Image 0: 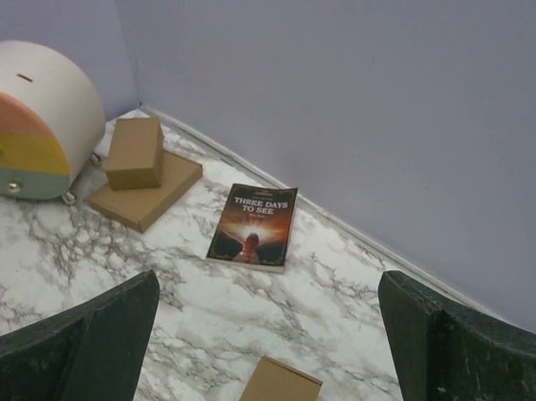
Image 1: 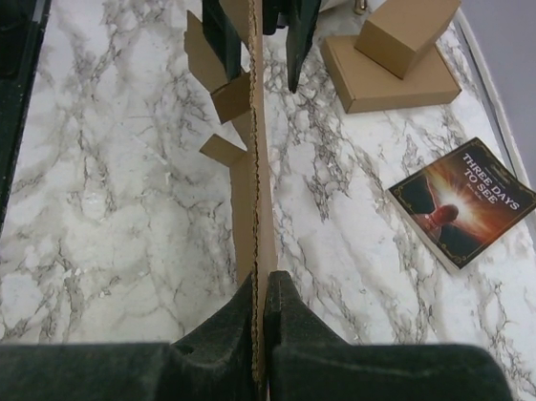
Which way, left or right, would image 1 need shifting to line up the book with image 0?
left
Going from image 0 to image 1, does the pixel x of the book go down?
no
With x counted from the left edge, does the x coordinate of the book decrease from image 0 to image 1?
no
